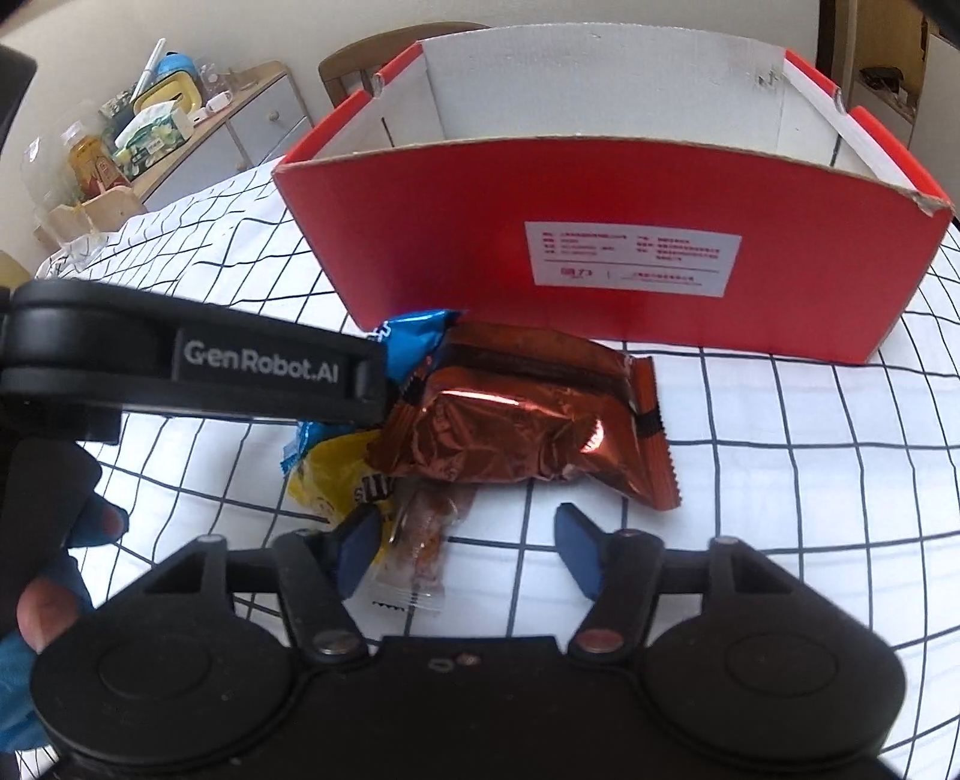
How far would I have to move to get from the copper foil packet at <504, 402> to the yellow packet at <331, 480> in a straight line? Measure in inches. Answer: Best guess: 2.7in.
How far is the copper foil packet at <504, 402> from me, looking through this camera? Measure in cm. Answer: 13.9cm or so.
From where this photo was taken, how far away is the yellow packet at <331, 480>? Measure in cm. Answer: I'd estimate 15.2cm.
